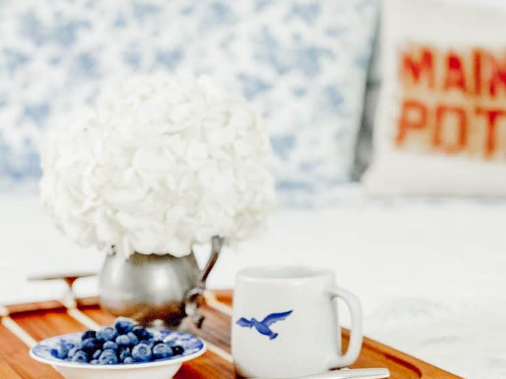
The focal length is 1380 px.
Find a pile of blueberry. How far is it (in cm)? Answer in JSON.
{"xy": [121, 345], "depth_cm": 114.0}
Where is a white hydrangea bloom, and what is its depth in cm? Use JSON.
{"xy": [159, 169], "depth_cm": 126.7}
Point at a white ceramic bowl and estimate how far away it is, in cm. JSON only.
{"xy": [117, 371], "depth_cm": 112.5}
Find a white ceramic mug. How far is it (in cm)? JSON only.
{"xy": [291, 322], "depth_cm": 114.8}
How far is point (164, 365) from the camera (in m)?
1.14
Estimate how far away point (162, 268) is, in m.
1.33
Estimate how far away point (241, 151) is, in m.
1.30
